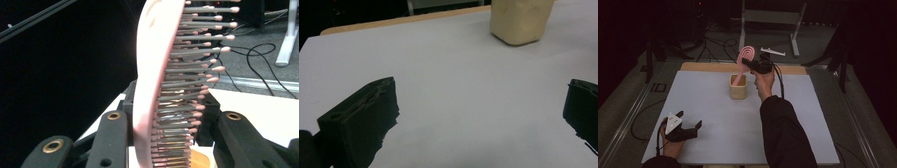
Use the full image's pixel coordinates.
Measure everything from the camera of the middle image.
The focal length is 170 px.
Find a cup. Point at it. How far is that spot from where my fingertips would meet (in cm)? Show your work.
Where the fingertips would meet: pixel (479, 89), depth ≈ 11.4 cm
Cup: pixel (521, 11), depth ≈ 25.6 cm
Ahead = object depth − fingertip depth = 25.6 − 11.4 = 14.2 cm
Right of the fingertips ≈ 7.7 cm
Down from the fingertips ≈ -10.9 cm
Total distance = √(ahead² + right² + down²) = √(14.2² + 7.7² + (-10.9)²) = 19.5 cm
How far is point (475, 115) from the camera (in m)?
0.185
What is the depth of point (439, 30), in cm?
35.5
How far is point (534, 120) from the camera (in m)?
0.180
